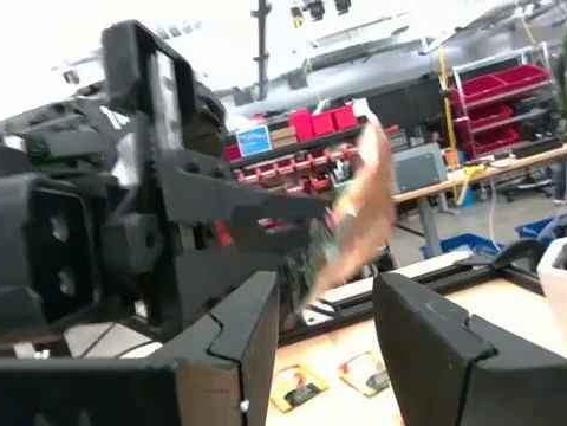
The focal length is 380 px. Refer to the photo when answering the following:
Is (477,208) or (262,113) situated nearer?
(477,208)

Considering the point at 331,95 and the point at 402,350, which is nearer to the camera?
the point at 402,350

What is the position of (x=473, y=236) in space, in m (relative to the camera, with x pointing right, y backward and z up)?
(1.425, -2.828, -0.173)

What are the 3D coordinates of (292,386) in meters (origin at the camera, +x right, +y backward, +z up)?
(0.011, -0.481, -0.220)

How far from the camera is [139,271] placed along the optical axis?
147 millimetres

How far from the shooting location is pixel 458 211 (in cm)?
370.5

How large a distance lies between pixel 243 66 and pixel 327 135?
251.5 cm

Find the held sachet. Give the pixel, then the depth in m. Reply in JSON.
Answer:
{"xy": [358, 201], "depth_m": 0.144}

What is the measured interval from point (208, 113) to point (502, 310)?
1.635ft

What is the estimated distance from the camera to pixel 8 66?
3.683 metres

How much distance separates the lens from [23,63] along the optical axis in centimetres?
373.2

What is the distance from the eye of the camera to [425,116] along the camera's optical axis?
3524 mm

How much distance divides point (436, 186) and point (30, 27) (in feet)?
12.775

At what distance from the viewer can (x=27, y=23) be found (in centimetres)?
355.3

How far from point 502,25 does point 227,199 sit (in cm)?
529.0

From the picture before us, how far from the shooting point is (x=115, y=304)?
149mm

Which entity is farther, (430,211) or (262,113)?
(262,113)

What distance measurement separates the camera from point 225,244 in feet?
0.526
